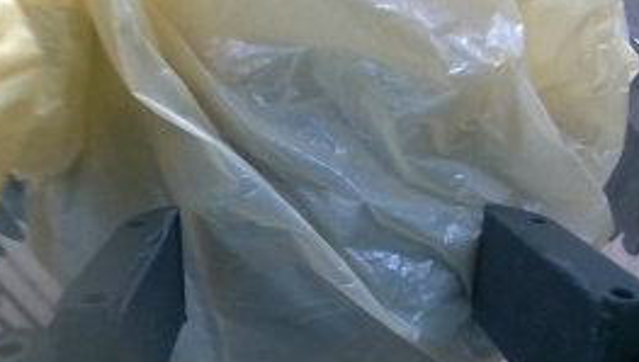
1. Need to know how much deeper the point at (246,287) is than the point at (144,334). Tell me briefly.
It's 1.0 inches farther away.
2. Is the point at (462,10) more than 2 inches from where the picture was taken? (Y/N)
Y.
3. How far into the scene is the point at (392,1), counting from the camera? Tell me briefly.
I'd say 4.0 inches.
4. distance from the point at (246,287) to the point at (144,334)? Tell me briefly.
Roughly 1.2 inches in a straight line.
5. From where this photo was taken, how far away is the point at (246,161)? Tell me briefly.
Its depth is about 4.0 inches.
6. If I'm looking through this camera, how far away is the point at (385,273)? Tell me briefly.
4.2 inches or so.
